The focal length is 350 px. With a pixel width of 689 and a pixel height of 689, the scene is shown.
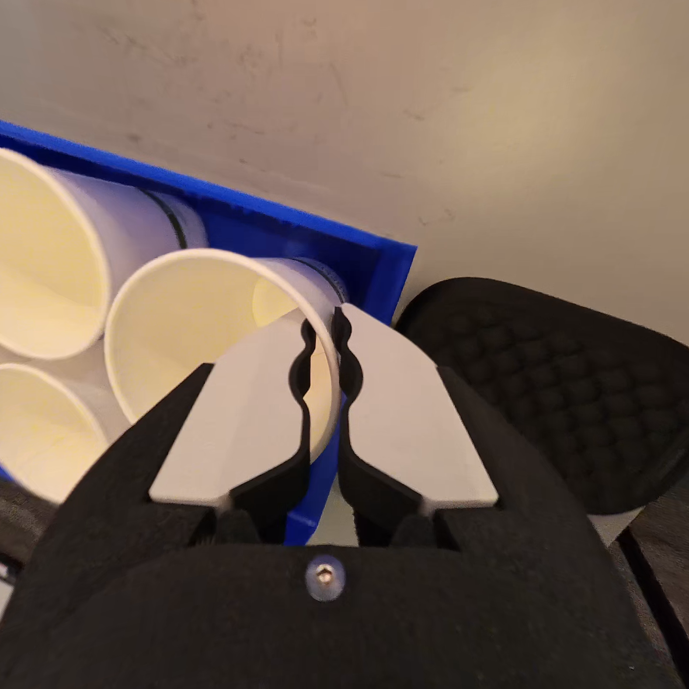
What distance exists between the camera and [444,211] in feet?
0.68

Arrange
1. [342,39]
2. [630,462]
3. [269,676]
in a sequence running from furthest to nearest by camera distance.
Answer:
[630,462]
[342,39]
[269,676]

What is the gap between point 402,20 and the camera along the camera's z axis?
0.18 metres

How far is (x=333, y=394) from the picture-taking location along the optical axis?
12.5 cm

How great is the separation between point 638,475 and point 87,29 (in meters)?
0.43

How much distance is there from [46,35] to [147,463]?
30.9 centimetres

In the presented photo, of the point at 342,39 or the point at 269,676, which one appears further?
the point at 342,39

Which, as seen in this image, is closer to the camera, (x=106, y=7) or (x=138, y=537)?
(x=138, y=537)

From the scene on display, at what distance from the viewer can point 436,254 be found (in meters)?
0.22

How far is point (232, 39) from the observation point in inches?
7.61

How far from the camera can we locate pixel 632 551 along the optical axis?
63.5 centimetres

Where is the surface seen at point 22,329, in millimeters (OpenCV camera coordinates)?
(-154, -8, 161)

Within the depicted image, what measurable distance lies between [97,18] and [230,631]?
318 mm

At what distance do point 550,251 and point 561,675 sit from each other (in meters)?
0.21

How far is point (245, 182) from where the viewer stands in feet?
0.73

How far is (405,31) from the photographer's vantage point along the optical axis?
178 millimetres

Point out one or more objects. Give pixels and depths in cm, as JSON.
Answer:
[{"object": "blue tray", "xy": [391, 274], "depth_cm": 15.6}, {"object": "paper cup", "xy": [200, 338], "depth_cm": 15.3}]

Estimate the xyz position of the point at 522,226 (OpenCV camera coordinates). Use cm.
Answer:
(10.1, -6.8, 20.2)
